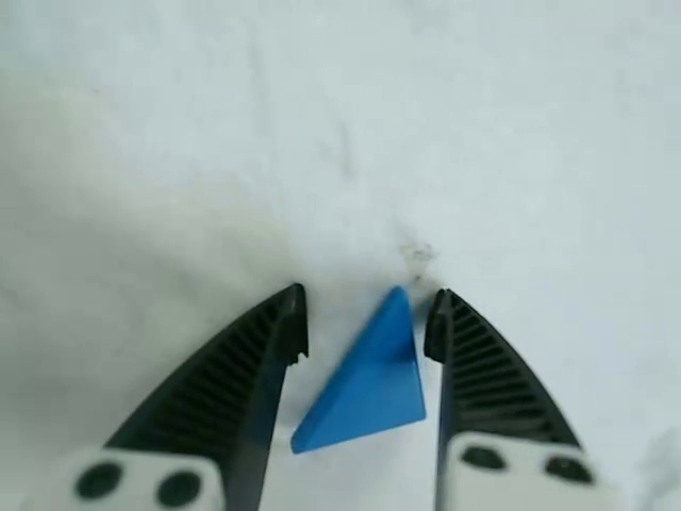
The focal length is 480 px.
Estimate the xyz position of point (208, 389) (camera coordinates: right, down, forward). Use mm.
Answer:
(-25, 28, 95)

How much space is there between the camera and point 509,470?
0.076 meters

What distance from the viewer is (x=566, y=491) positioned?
0.073 metres

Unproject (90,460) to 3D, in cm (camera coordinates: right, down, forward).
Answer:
(-3.9, 3.4, 7.7)

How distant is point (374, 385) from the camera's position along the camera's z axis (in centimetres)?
14.5

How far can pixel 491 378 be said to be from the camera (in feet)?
0.325

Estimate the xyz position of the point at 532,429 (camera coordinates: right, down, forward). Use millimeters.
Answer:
(36, 33, 89)

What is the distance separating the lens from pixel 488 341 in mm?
108

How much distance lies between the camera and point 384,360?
0.468ft

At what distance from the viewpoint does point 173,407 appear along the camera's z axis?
91mm

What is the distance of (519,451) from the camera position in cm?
7.9

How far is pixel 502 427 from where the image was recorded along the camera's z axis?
8.9cm

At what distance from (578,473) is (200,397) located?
0.219 feet

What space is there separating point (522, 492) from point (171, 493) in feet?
0.175
